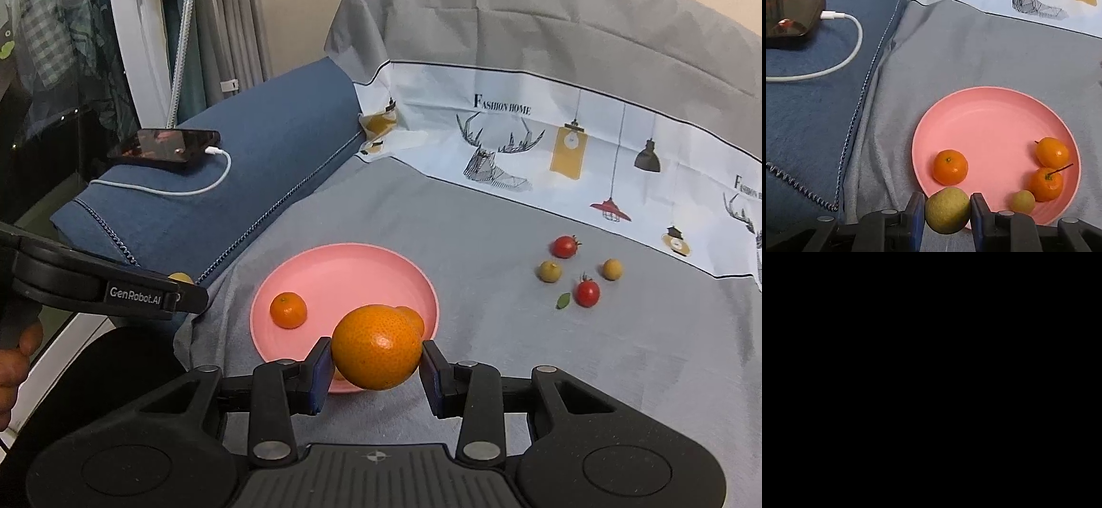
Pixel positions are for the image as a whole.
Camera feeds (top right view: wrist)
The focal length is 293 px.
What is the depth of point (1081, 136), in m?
0.38
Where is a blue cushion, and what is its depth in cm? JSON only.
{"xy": [800, 86], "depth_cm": 22.4}
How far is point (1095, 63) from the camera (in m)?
0.48
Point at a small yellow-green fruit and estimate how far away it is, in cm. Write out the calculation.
Position in the image: (1022, 201)
Opposite edges: (1011, 199), (1035, 204)
Apparent size = sqrt((1035 - 1011)^2 + (204 - 199)^2) = 25 px
Actual size: about 2.6 cm
Depth = focal length * actual size / apparent size = 293 * 2.6 / 25 = 30.5 cm
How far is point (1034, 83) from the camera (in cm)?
43.3
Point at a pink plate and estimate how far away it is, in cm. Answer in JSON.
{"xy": [988, 122], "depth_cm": 37.1}
